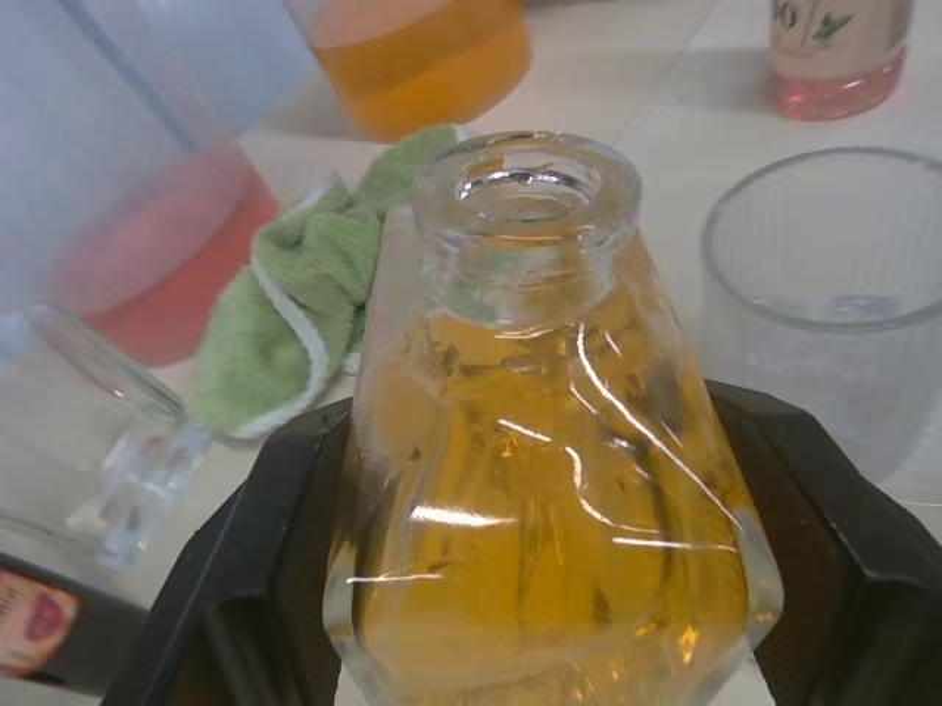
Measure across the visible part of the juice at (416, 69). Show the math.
Physical span: about 14.5 cm
Opposite edges: (324, 69), (524, 69)
Span in the image = 524 - 324 = 200 px
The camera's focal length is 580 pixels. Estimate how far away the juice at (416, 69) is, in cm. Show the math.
Distance = focal length * physical span / span in the image = 580 * 14.5 / 200 = 42.0 cm
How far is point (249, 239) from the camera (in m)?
0.361
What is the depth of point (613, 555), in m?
0.065
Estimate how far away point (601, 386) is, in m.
0.076
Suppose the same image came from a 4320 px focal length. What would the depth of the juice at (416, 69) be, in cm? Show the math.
Distance = focal length * physical span / span in the image = 4320 * 14.5 / 200 = 313.2 cm
